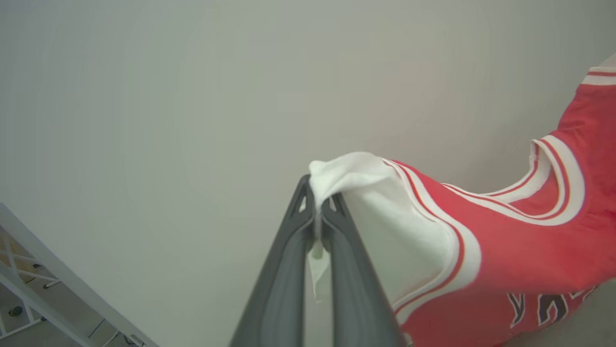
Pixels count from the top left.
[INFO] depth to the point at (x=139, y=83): 11.5 inches.
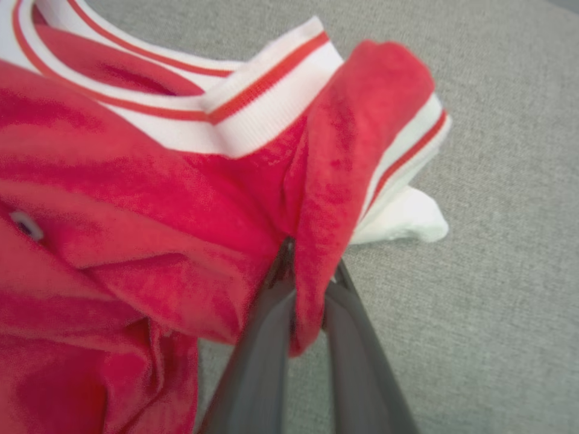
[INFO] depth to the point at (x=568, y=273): 5.0 inches.
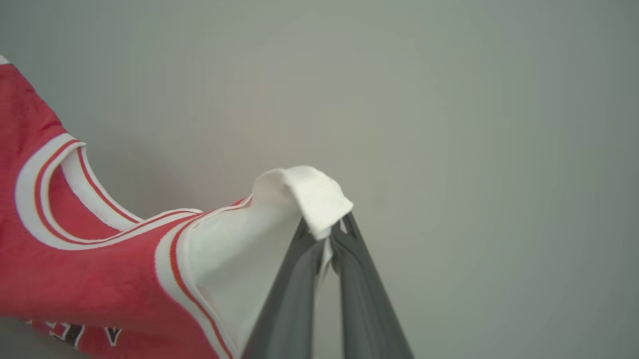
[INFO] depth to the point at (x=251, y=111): 11.6 inches.
